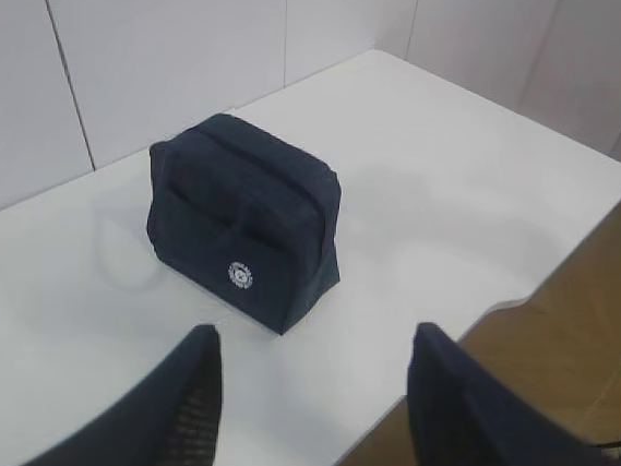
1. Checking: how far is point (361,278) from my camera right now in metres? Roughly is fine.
0.70 m
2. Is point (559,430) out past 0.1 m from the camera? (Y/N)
N
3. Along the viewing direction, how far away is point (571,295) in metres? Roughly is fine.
1.71 m
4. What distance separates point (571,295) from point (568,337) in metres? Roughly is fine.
0.17 m
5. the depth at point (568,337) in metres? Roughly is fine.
1.59 m
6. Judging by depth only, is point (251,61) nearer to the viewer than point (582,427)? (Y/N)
Y
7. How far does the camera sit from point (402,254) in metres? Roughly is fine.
0.74 m
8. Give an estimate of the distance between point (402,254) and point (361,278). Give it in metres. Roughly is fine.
0.08 m
